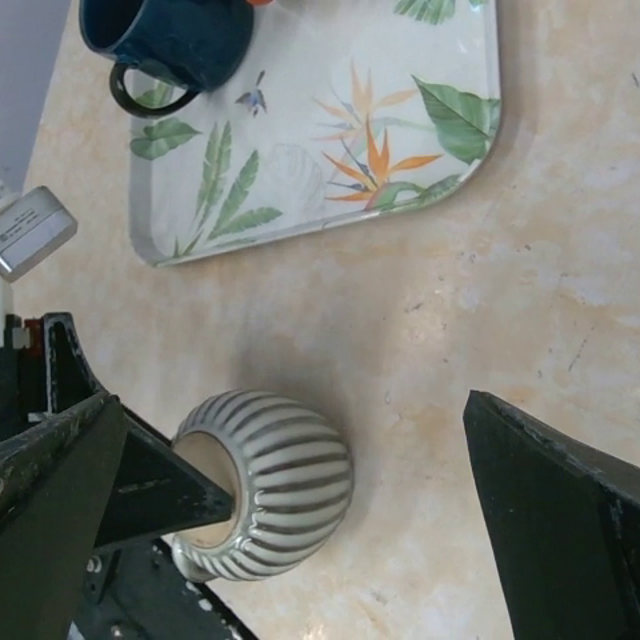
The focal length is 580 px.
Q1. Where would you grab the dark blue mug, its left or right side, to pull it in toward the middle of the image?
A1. right

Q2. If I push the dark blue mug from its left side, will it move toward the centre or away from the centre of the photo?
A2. toward the centre

